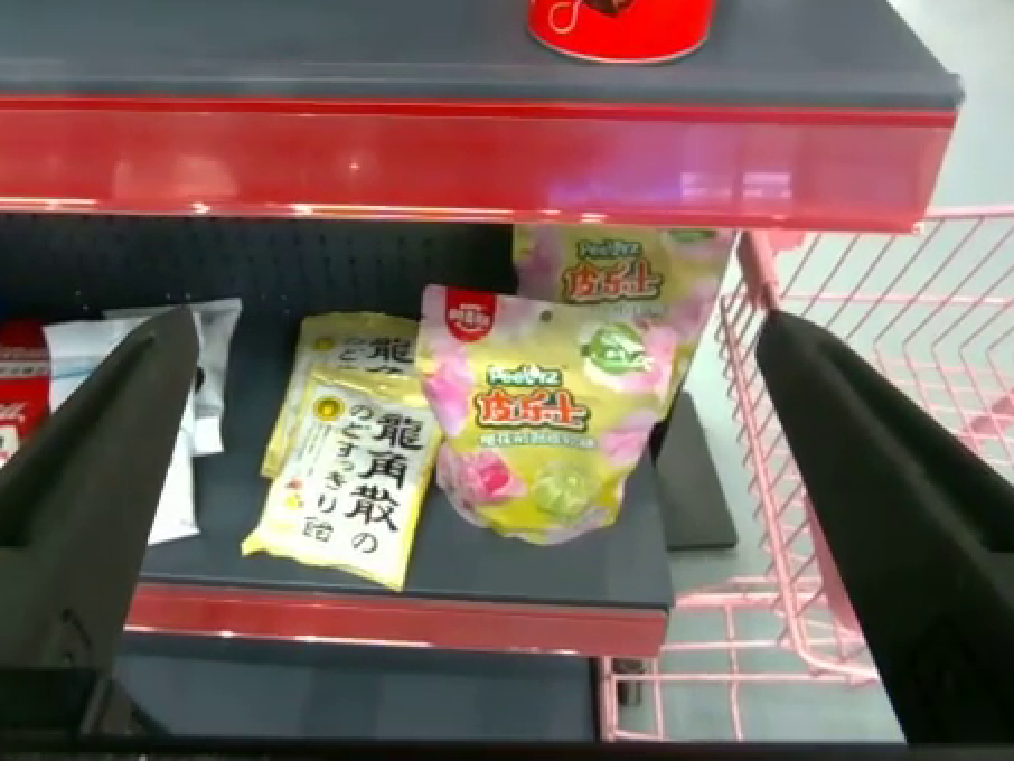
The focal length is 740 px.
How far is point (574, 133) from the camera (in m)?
0.247
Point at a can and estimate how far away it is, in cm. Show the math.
Pixel: (623, 7)
Edge pixels: (531, 8), (712, 8)
Size in pixels = 712 - 531 = 181 px
Physical size: about 6.0 cm
Depth = focal length * physical size / size in pixels = 740 * 6.0 / 181 = 24.5 cm
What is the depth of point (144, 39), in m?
0.278
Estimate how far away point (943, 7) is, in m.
2.315
